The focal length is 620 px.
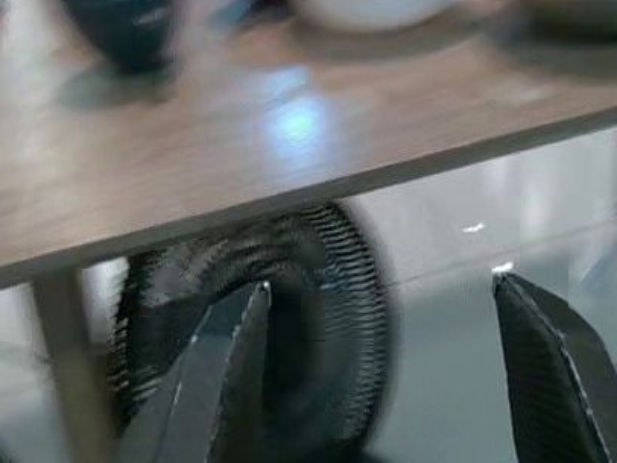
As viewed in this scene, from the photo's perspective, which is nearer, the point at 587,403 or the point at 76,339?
the point at 587,403

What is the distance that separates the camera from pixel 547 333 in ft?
0.28

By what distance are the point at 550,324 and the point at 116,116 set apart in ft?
1.22

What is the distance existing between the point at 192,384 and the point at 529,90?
335 mm

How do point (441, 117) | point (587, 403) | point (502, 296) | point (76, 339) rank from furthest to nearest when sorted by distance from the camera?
point (76, 339) → point (441, 117) → point (502, 296) → point (587, 403)

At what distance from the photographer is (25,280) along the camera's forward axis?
1.013 feet

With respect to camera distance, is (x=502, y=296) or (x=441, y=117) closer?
(x=502, y=296)

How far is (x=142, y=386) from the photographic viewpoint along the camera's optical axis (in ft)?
1.65

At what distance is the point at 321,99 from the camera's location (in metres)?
0.39

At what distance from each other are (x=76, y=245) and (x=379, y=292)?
1.082 ft

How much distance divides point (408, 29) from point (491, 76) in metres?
0.10

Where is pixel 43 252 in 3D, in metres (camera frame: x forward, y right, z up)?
(0.303, -0.127, -0.010)

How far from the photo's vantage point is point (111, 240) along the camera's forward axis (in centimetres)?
30.9

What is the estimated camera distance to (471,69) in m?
0.39

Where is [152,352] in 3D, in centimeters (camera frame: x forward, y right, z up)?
(50.5, -12.4, -9.7)

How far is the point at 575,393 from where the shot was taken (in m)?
0.08

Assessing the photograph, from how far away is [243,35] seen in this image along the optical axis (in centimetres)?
49.0

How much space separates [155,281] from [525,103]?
31.0cm

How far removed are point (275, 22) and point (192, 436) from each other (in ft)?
1.54

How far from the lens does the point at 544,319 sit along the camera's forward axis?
0.09 meters

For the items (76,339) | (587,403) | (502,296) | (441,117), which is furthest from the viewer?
(76,339)

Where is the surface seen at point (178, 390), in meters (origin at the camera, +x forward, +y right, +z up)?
(0.083, -0.017, -0.021)

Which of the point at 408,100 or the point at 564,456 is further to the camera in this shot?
the point at 408,100
